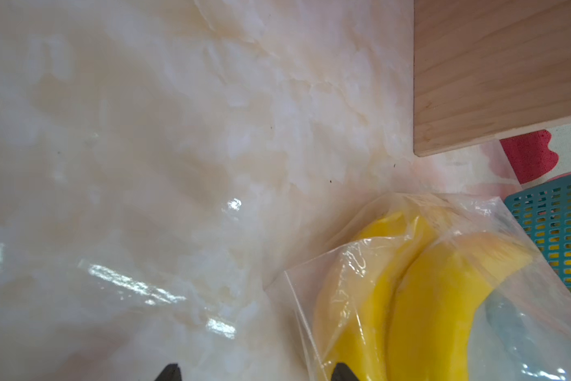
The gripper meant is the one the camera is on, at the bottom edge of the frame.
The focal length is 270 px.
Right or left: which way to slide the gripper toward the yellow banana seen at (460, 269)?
right
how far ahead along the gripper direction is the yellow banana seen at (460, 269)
56 mm
